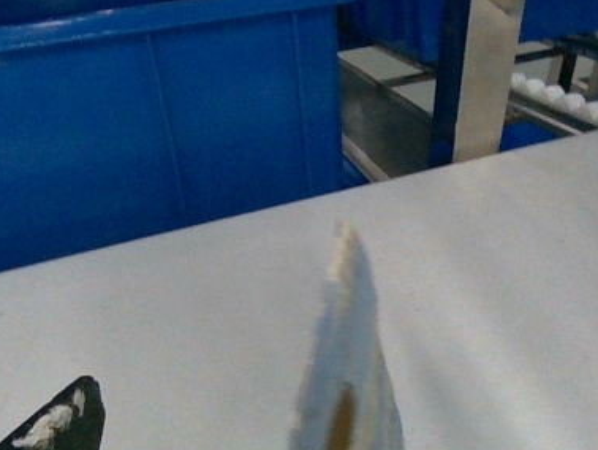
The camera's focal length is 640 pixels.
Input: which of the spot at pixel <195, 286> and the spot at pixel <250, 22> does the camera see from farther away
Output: The spot at pixel <250, 22>.
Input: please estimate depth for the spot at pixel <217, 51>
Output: 445 millimetres.
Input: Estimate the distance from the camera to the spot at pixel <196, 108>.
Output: 460 millimetres.
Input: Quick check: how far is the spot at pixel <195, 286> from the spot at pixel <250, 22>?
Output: 187 millimetres.
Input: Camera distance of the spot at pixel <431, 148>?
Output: 484 millimetres.
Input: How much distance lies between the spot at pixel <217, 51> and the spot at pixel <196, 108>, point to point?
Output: 43 millimetres.
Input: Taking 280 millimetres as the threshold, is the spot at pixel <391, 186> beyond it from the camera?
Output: Yes.
